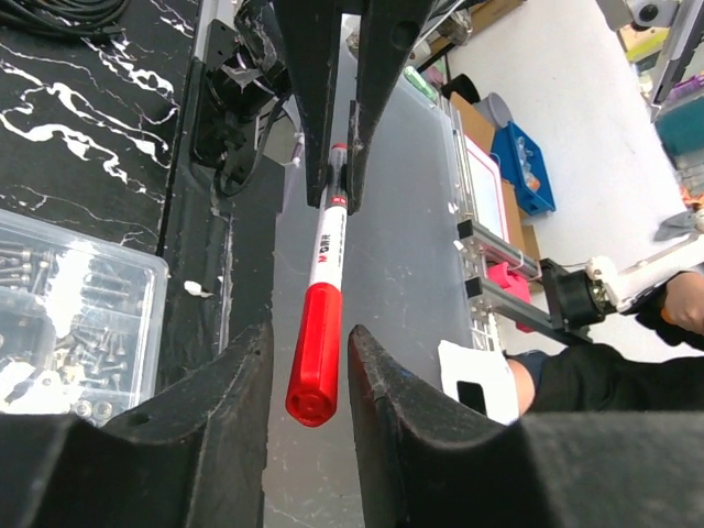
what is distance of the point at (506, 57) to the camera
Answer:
Roughly 113.5 inches.
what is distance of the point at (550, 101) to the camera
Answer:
Roughly 103.6 inches.
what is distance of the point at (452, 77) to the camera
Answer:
Roughly 121.4 inches.
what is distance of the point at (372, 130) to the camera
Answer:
Roughly 6.6 inches.
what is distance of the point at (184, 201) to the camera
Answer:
Roughly 16.9 inches.
